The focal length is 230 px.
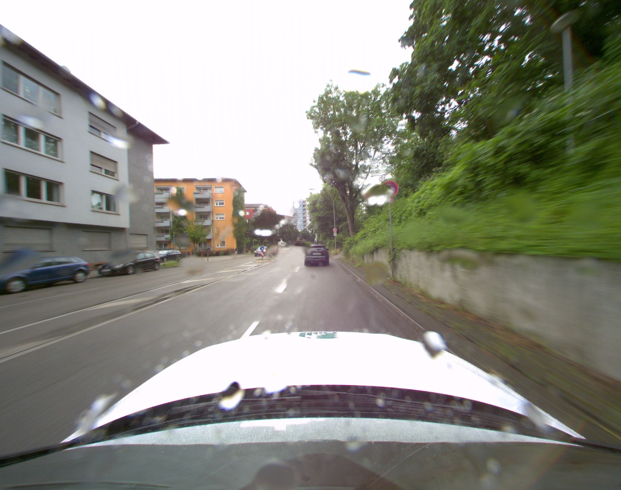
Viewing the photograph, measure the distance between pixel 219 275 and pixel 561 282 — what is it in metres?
12.1

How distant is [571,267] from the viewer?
98.4 inches

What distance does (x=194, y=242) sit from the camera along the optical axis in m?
38.8

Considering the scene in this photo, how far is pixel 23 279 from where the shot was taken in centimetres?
974

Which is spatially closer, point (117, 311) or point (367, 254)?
point (117, 311)

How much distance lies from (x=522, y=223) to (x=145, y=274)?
18.1 metres

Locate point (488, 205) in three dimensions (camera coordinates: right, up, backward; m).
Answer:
(3.59, 0.79, -4.81)

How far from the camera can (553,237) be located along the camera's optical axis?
2.85 metres

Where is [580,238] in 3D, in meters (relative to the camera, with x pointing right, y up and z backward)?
(2.90, 0.05, -2.54)

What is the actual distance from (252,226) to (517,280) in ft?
157

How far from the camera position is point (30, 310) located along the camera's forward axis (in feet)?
19.5

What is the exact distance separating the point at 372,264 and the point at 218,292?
688 cm

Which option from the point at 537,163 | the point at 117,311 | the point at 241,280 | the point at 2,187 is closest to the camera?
the point at 537,163

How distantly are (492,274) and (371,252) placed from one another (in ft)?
25.5

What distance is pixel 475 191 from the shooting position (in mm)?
5856

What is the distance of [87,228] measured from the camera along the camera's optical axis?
57.2 ft

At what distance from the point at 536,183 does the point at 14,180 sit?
2683cm

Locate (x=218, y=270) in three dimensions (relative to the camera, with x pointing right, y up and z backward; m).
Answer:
(-6.04, -1.63, -14.55)

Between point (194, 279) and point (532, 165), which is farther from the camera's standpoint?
point (194, 279)

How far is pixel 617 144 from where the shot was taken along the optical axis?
3.48 meters

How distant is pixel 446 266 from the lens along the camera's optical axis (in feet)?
16.1

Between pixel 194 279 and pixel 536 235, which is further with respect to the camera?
pixel 194 279

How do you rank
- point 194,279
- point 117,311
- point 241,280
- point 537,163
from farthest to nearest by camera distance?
point 194,279 → point 241,280 → point 117,311 → point 537,163
